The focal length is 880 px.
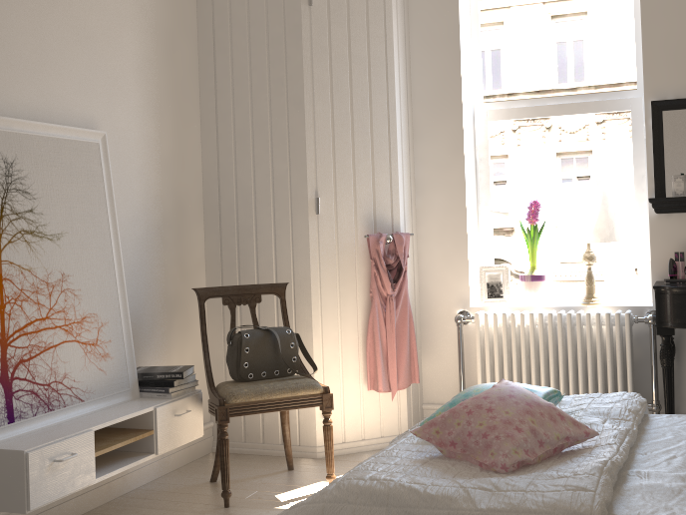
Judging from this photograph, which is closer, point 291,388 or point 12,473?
point 12,473

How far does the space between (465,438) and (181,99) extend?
8.99 ft

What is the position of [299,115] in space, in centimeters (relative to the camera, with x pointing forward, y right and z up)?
(444, -22, 72)

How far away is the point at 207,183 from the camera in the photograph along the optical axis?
4652 millimetres

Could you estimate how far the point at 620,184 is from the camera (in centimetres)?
472

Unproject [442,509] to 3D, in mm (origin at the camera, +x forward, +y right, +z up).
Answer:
(2067, 231, -584)

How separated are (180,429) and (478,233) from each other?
82.2 inches

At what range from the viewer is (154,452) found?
367 centimetres

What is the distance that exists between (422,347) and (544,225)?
38.1 inches

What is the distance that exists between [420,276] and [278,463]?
128 cm

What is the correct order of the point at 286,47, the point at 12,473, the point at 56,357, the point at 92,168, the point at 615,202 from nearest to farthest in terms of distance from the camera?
1. the point at 12,473
2. the point at 56,357
3. the point at 92,168
4. the point at 286,47
5. the point at 615,202

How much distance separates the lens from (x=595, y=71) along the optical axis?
477cm

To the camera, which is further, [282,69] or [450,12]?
[450,12]

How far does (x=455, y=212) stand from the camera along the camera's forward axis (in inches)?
190

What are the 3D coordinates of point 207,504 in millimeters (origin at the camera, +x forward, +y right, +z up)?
(3785, -570, -1041)

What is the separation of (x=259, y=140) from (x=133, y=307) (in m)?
1.09

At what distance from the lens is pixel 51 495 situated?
3080 mm

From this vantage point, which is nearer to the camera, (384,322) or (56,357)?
(56,357)

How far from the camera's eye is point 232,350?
12.9 feet

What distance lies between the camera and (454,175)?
189 inches

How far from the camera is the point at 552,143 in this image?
4.85 meters

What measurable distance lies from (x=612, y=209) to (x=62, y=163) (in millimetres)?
2711

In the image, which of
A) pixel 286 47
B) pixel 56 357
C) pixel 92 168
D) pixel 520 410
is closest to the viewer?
pixel 520 410
